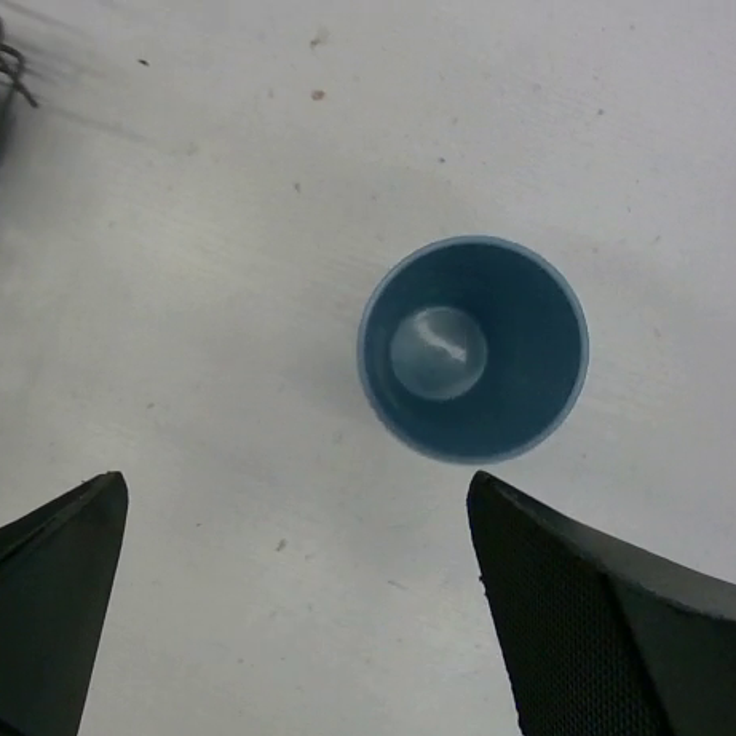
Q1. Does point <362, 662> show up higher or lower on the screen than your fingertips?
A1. Lower.

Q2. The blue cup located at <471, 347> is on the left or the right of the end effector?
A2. Right.

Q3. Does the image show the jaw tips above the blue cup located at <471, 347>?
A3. No.

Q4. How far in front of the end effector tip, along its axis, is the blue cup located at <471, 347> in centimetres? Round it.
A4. 14 cm.

